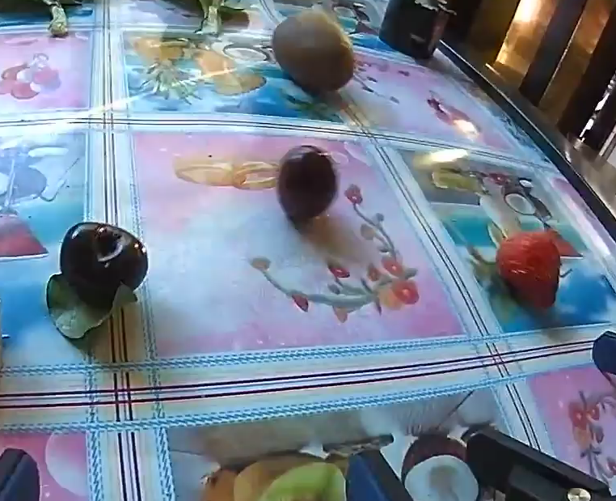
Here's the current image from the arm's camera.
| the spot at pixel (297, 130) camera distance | 26 centimeters. |
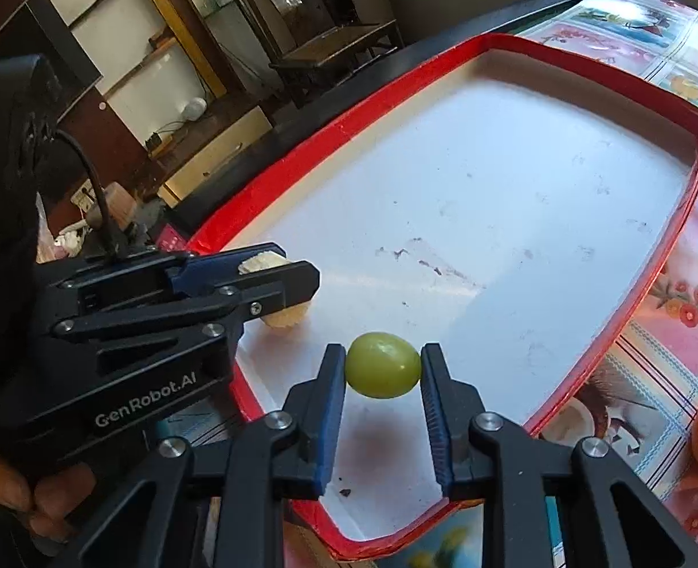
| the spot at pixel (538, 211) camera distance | 15 centimeters. |
